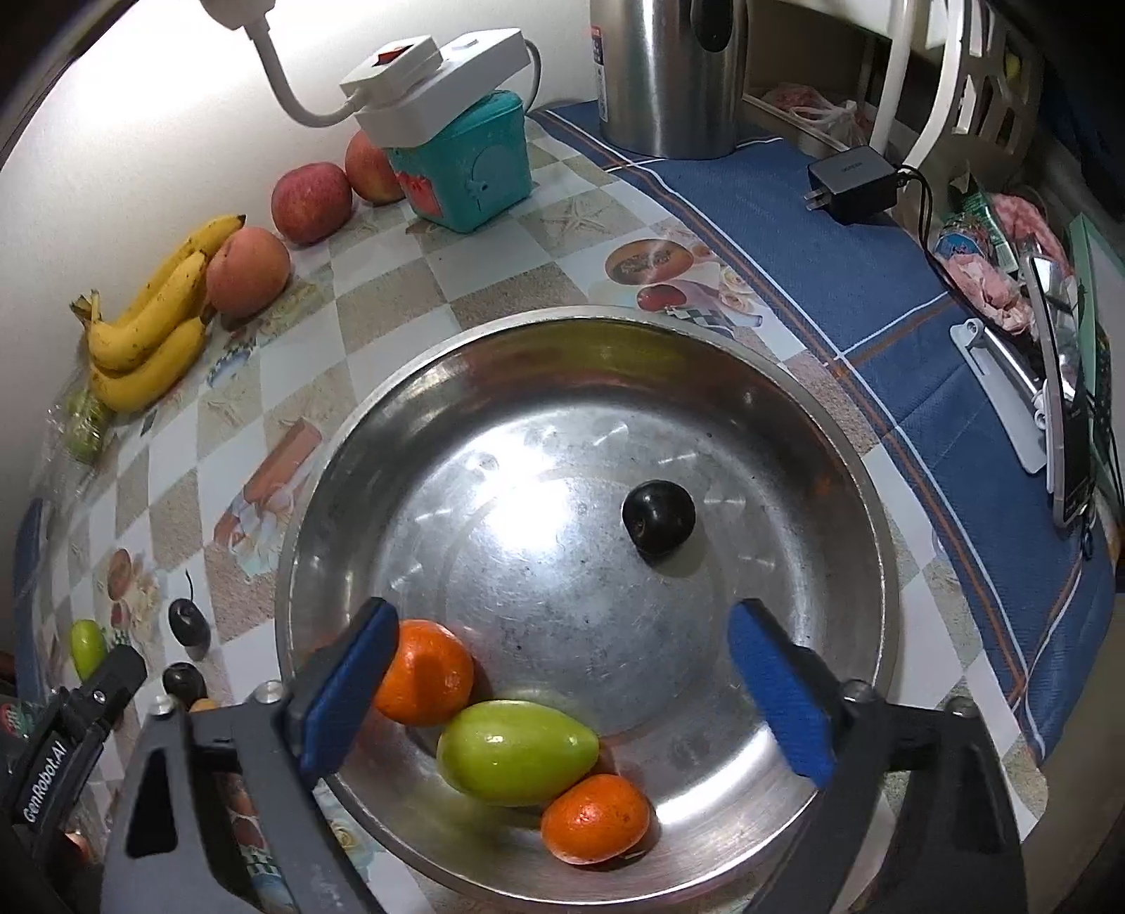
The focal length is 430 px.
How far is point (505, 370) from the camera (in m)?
0.18
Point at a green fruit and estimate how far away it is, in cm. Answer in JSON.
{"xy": [517, 753], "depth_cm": 11.3}
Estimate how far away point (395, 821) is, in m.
0.11
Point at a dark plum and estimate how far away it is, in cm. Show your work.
Pixel: (658, 517)
Edges: (643, 482), (677, 550)
Apparent span = sqrt((677 - 643)**2 + (550 - 482)**2) = 76 px
True span ~ 2.7 cm
Depth = focal length * true span / apparent span = 430 * 2.7 / 76 = 15.3 cm
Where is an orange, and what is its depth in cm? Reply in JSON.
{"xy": [422, 672], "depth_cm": 12.6}
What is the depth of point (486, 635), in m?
0.16
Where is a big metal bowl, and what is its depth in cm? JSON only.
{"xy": [825, 425], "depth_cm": 13.9}
